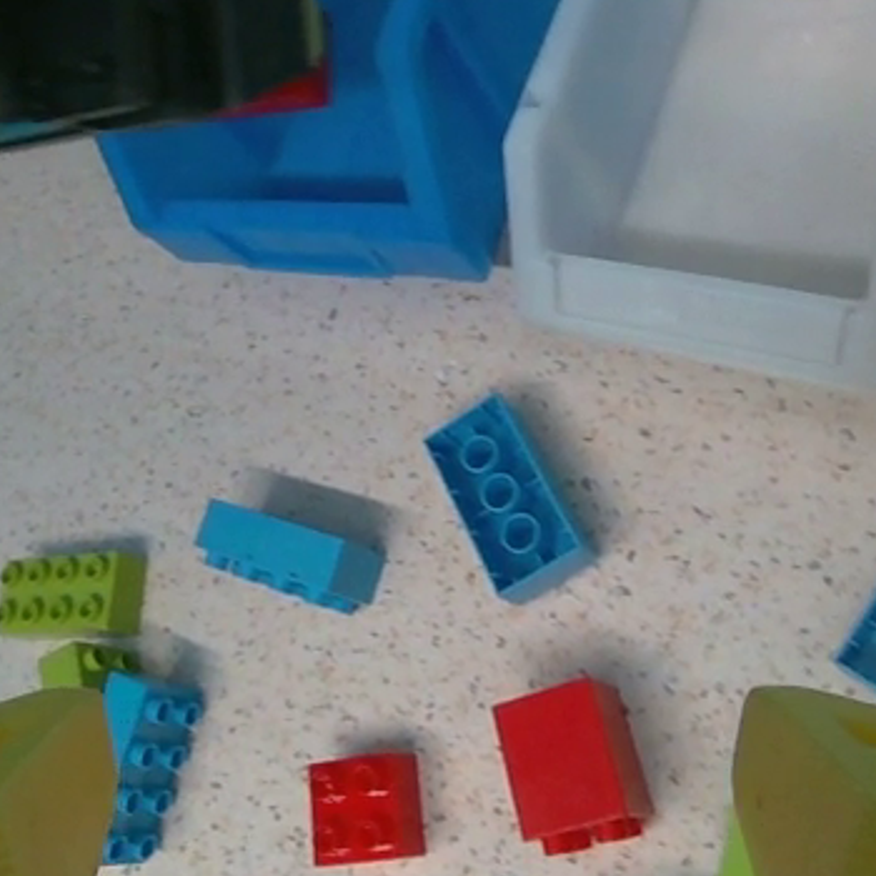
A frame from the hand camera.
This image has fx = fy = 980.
After swapping the positions of the lime green brick @ (x=61, y=594) and the red lego @ (x=579, y=782) in an editor, which side of the lime green brick @ (x=61, y=594) is the red lego @ (x=579, y=782) on, right or left?

Left.

From the camera's view, which side of the gripper is the red lego @ (x=579, y=782) not on, left or right?

Left.

Is the strip of image to the left of the white bin @ (x=734, y=143) narrower than the strip to its right?

No.

To spot the white bin @ (x=734, y=143) near the beginning of an edge-to-edge sweep of the photo, should the sweep begin at the right or left edge?

Right.

If the photo were read like a map with north at the top, which of the red lego @ (x=579, y=782) or the lime green brick @ (x=61, y=594) would be further south?

The red lego.

Would the lime green brick @ (x=61, y=594) need a longer hook than the red lego @ (x=579, y=782) to pull it in to the camera?

Yes.

